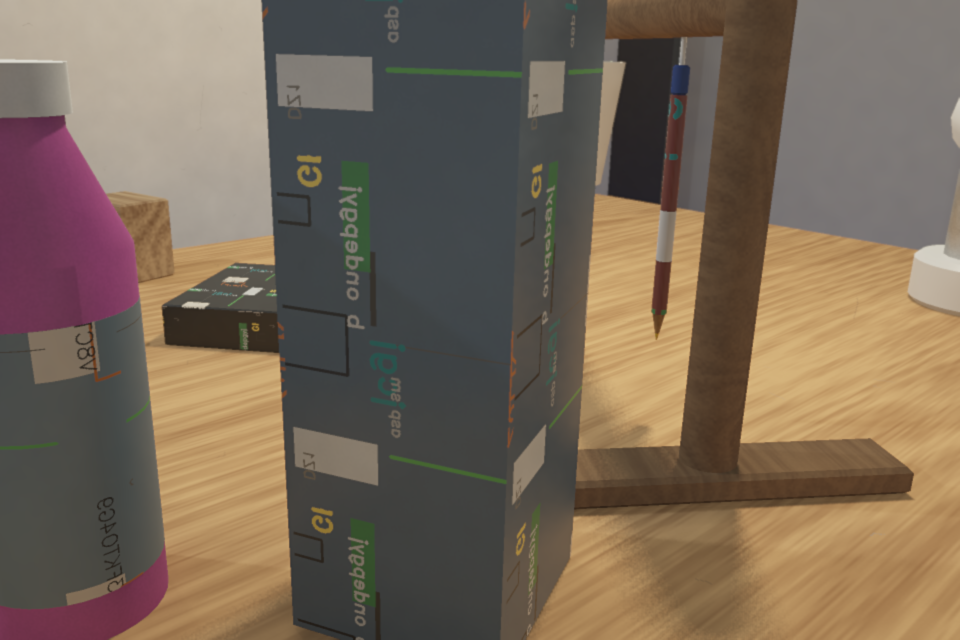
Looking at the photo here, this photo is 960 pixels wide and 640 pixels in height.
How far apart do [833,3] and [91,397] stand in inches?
112.82

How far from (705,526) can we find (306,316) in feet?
0.580

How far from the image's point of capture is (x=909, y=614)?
26.7 centimetres

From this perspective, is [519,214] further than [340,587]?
No

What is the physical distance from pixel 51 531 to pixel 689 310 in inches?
17.23

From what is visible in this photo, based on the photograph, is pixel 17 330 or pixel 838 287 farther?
pixel 838 287

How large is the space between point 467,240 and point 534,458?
0.069 metres

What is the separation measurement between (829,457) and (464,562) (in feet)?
0.621

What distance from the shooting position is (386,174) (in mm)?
200

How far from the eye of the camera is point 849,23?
2.598m

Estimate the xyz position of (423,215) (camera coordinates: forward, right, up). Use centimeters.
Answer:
(19.9, -1.3, 2.5)

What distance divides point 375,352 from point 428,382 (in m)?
0.016

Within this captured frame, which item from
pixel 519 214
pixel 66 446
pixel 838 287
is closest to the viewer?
pixel 519 214

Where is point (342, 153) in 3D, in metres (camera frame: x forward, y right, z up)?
(0.203, -0.033, 0.040)

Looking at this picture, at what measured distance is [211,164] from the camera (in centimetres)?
90.7

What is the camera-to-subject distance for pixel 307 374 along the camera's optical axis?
225 millimetres

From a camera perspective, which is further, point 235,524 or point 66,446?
point 235,524

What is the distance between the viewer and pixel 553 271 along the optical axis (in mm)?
224

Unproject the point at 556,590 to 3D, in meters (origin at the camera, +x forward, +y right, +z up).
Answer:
(0.274, 0.025, -0.088)

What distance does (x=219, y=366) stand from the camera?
0.456 m

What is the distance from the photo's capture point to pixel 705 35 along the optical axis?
32.6cm

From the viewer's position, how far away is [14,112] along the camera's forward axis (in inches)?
8.19

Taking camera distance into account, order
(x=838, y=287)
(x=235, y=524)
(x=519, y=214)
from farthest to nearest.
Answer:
(x=838, y=287) → (x=235, y=524) → (x=519, y=214)
